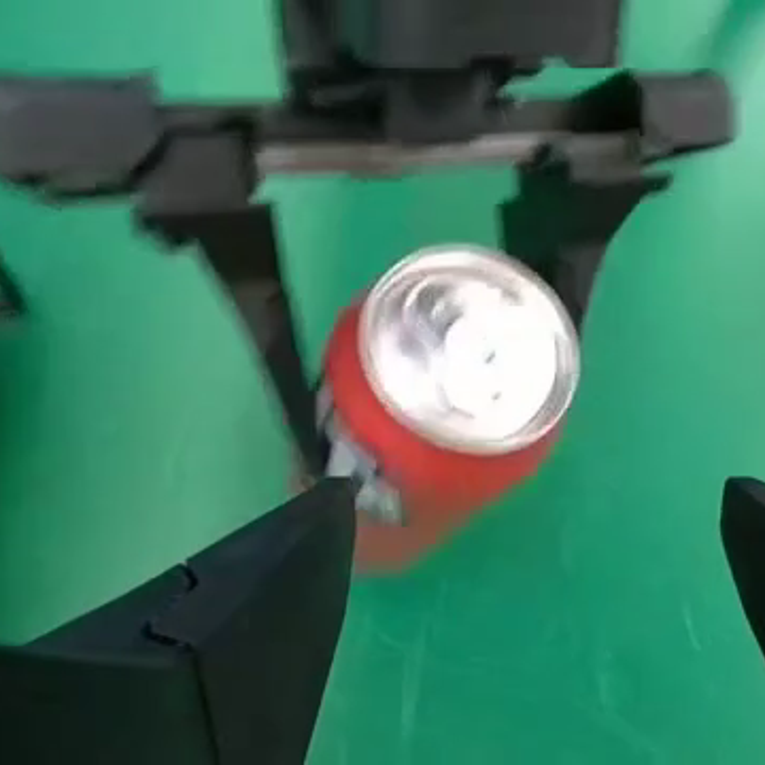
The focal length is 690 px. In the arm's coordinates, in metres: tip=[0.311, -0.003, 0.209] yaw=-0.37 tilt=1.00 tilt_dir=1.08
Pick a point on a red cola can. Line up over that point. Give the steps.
Red cola can: pixel (453, 343)
Spot straight below the gripper: (413, 739)
Gap right in the picture ≈ -0.011 m, ignoring height (the point only appears right of the landing spot because of the viewpoint)
Gap up in the picture ≈ 0.054 m
Picture right, in the arm's axes = (cos(yaw), sin(yaw)) = (cos(-0.37), sin(-0.37)) = (0.932, -0.362)
Picture up, in the arm's axes = (-sin(yaw), cos(yaw)) = (0.362, 0.932)
Move = gap right × picture right + gap up × picture up = -0.011 × (0.932, -0.362) + 0.054 × (0.362, 0.932) = (0.009, 0.054) m
Goal = tip + move = (0.311, -0.003) + (0.009, 0.054) = (0.320, 0.051) m
Length of the move = √(0.009² + 0.054²) = 0.055 m
Lined up before the move (within 0.02 m)? 0.055 ≥ 0.02, so no
